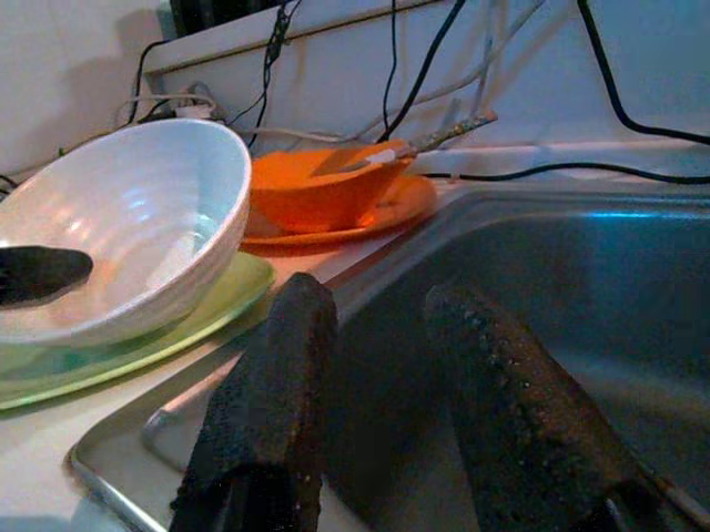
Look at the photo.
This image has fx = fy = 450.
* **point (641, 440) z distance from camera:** 350 mm.
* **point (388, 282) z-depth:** 306 mm.
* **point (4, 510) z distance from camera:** 162 mm.
